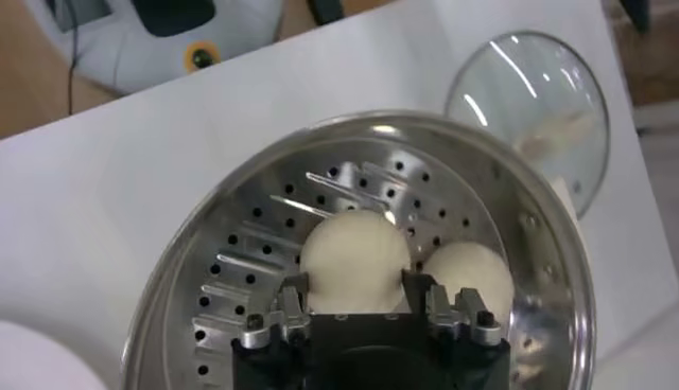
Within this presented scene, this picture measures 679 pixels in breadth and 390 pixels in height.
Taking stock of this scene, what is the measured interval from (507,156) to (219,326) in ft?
0.737

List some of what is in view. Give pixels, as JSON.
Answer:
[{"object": "carried bun", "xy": [353, 258]}]

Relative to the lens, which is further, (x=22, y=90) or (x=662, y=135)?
(x=662, y=135)

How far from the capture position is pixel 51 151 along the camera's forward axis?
33.4cm

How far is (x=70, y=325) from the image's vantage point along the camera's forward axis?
343mm

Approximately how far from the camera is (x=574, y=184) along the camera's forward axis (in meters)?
0.517

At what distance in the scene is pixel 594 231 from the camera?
53.1 cm

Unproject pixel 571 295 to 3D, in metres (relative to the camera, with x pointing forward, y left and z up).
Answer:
(0.250, -0.165, -0.068)

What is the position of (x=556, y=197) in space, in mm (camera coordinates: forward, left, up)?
(231, -143, 3)

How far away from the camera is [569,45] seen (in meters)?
0.506

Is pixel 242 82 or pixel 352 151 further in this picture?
pixel 242 82

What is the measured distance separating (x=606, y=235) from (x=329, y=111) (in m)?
0.472

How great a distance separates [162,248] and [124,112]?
0.469 feet

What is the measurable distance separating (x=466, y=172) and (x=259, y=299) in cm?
18.9

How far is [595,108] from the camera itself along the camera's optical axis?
0.522m

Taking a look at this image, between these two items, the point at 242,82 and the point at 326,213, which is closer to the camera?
the point at 326,213

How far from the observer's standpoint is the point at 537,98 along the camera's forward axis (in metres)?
0.494

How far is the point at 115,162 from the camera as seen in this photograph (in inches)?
13.73
